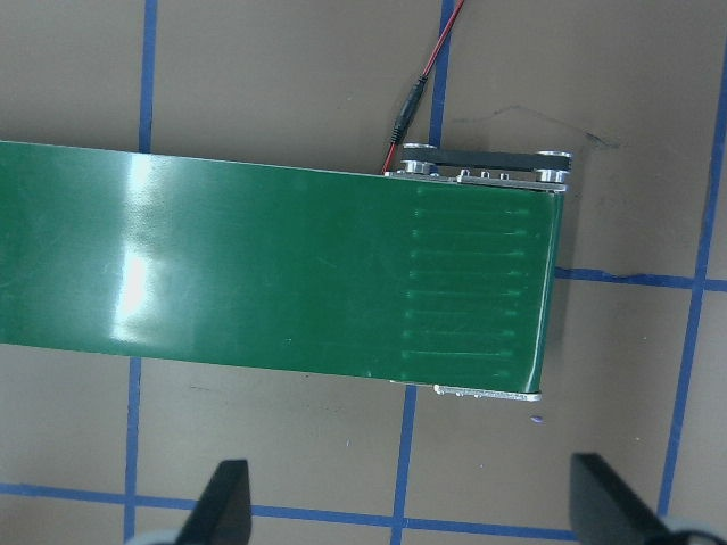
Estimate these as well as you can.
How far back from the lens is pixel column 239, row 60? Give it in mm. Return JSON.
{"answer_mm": 434}
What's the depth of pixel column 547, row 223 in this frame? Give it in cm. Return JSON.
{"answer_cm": 37.9}
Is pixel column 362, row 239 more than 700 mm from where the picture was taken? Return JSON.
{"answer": false}
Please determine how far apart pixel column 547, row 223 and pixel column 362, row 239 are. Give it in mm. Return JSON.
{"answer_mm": 134}
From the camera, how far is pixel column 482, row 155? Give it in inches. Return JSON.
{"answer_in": 15.1}
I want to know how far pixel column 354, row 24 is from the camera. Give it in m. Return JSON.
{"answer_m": 0.429}
